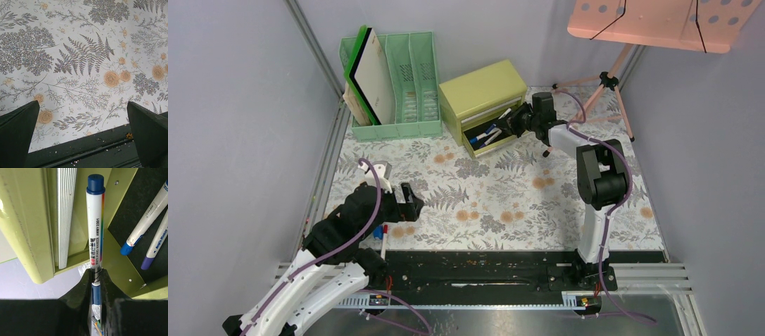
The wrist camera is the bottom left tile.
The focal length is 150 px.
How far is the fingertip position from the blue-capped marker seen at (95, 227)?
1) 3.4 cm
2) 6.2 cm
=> 2
